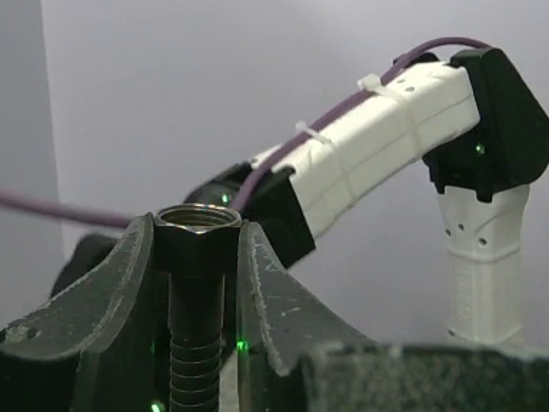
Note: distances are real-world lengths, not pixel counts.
Operator: Checking: how far is the spot at column 381, row 278 from the spot at column 0, row 90?
Robot: about 27.4 inches
Operator: Checking: how far is the spot at column 163, row 83 from the spot at column 57, row 169?
Robot: about 11.4 inches
Operator: Checking: how far is the spot at column 210, row 112 from the spot at column 521, row 203?
Robot: about 21.8 inches
Operator: What's the distance to the spot at column 381, row 278 from the camera position?
Robot: about 35.1 inches
Operator: Going by depth from the camera, is the spot at column 0, row 90 the nearer one relative to the spot at column 57, row 169?
Robot: yes
Operator: How far back from the lens is the spot at column 163, row 83?
Robot: about 36.7 inches
Operator: Estimate how far from the lens the spot at column 521, row 203 is.
Robot: about 19.3 inches
Operator: Give me the range from the camera to the spot at column 312, row 256.
Robot: about 36.2 inches
